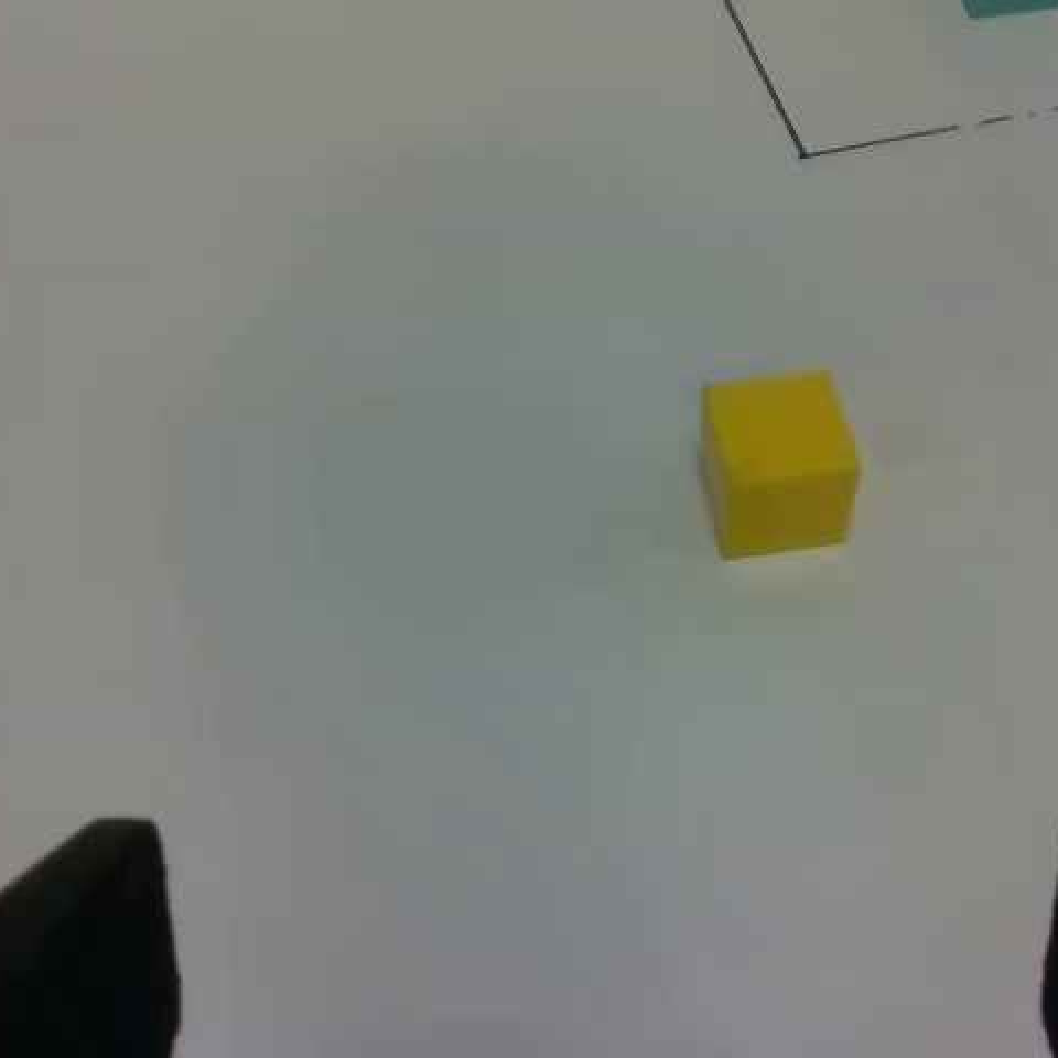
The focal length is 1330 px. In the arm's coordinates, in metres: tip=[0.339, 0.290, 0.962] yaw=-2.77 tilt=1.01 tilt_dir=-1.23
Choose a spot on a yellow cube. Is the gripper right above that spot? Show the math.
Yellow cube: pixel (781, 468)
Where the gripper would land: below the image
Offset right in the image ≈ 0.063 m
Offset up in the image ≈ 0.193 m
Image right, in the arm's axes = (cos(yaw), sin(yaw)) = (cos(-2.77), sin(-2.77)) = (-0.932, -0.363)
Image up, in the arm's axes = (-sin(yaw), cos(yaw)) = (0.363, -0.932)
Move = offset right × image right + offset up × image up = 0.063 × (-0.932, -0.363) + 0.193 × (0.363, -0.932) = (0.011, -0.203) m
Goal = tip + move = (0.339, 0.290) + (0.011, -0.203) = (0.350, 0.087) m
Distance to move = √(0.011² + (-0.203)²) = 0.203 m
Lined up (within 0.02 m)? 0.203 ≥ 0.02, so no
